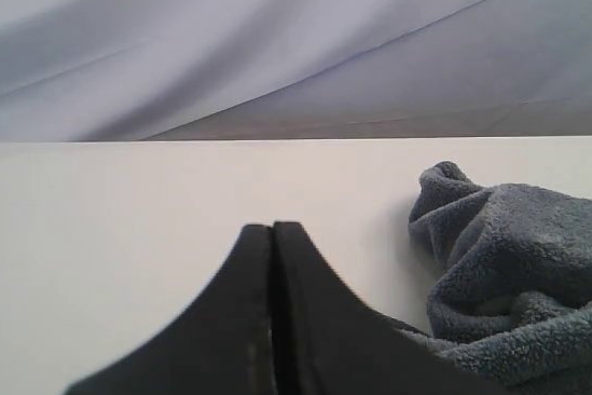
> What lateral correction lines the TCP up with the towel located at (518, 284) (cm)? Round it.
14 to the right
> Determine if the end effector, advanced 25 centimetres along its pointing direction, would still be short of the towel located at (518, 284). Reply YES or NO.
NO
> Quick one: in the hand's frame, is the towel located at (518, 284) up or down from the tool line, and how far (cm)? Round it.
12 down
